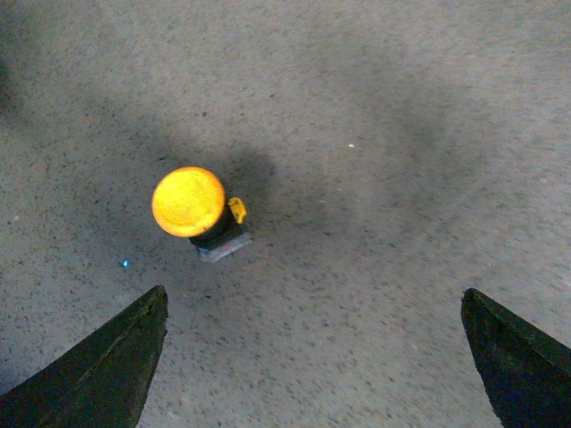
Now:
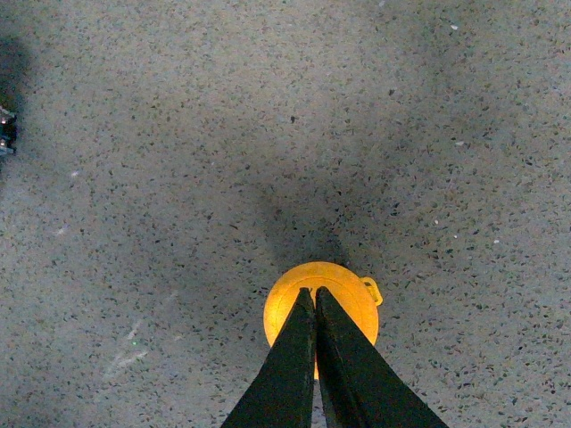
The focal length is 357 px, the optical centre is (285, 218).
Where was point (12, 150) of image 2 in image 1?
out of view
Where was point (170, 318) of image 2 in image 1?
[100, 254]
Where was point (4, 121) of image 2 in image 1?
out of view
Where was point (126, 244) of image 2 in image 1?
[71, 203]
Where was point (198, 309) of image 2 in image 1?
[122, 246]
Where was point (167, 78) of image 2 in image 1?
[114, 90]
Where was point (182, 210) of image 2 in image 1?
[116, 177]
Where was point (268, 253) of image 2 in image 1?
hidden
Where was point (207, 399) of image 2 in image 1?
hidden
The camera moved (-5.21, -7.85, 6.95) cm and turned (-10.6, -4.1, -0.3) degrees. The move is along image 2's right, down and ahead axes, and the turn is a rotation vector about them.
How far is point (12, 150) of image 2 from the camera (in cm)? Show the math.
Match in image 1: out of view, so can't triangulate
Depth by eye ≈ 22.3 cm
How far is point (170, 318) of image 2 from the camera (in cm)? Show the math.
Match in image 1: (100, 254)
Lens distortion: small
Without the rotation = (100, 254) rotated by (10.6, 4.1, 0.3) degrees = (132, 187)
Disparity in y = 187 - 318 = -131 px
Pixels from centre = 187 - 218 = -31 px
Depth = (focal length * move down - pixels from centre * move ahead) / disparity = (357 * (-7.85) - (-31) * 6.95) / (-131) = (-2802.45 - (-215.45)) / (-131) = -2587 / (-131) = 19.7 cm
